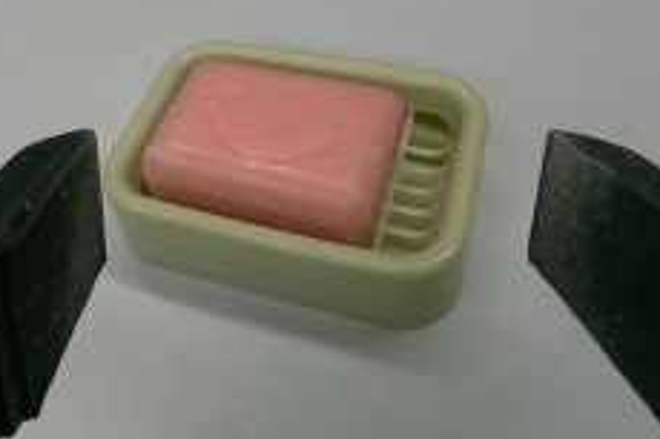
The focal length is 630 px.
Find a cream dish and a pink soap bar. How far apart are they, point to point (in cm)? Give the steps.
Cream dish: at (291, 262), depth ~ 19.2 cm
Pink soap bar: at (276, 147), depth ~ 19.6 cm
Gap across the image ~ 3.5 cm
Depth gap = 19.6 - 19.2 = 0.4 cm
Distance = sqrt(gap across the image**2 + depth gap**2) = sqrt(3.5**2 + 0.4**2) = 3.5 cm
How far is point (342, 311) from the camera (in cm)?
20.2
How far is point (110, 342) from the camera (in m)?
0.209
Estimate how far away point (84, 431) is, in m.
0.192
